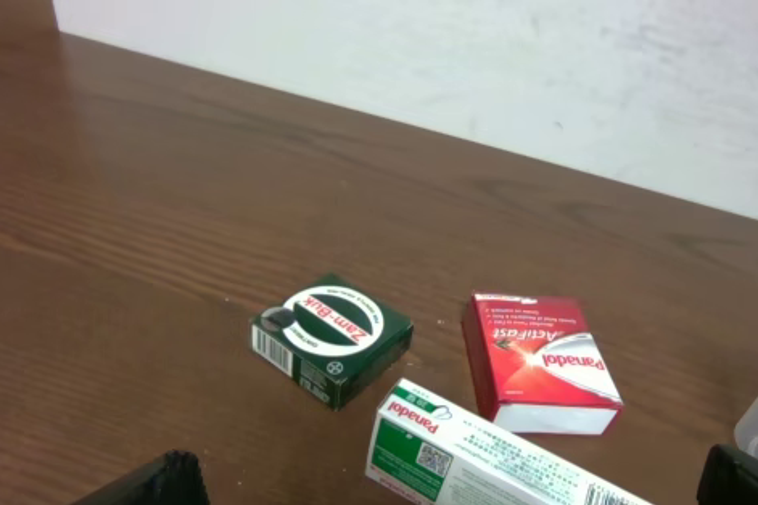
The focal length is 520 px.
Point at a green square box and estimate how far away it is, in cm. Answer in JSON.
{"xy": [333, 336], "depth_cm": 28.0}
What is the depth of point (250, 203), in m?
0.41
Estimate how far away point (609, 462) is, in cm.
28.3
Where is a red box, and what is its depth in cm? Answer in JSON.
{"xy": [544, 386], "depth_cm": 27.7}
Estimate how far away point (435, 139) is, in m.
0.58
